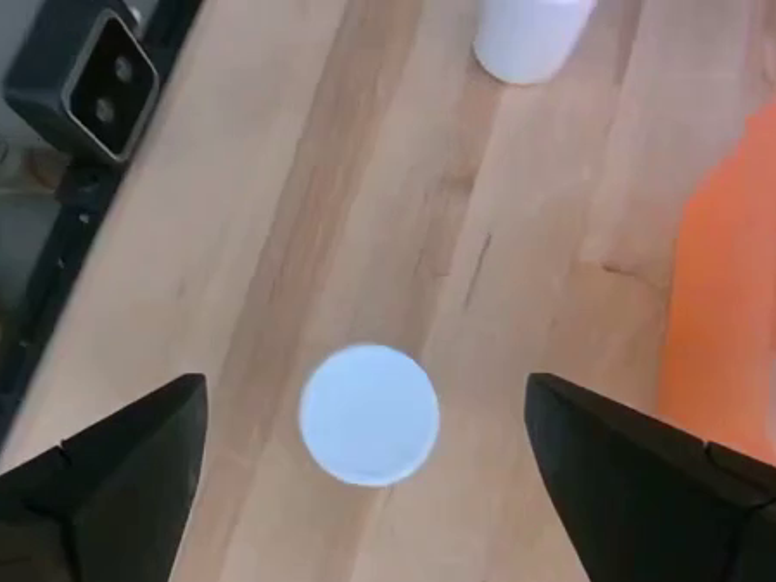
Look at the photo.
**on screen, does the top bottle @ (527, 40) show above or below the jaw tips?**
Above

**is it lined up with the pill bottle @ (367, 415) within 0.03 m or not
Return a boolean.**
True

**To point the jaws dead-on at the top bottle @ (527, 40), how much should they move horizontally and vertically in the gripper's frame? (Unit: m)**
Right: 0.065 m; up: 0.077 m

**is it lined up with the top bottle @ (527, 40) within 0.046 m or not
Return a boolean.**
False

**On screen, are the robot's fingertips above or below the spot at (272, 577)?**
Above

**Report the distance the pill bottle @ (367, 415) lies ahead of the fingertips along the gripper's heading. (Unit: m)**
0.029 m

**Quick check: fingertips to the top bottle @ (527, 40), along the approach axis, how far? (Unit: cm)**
13.8 cm

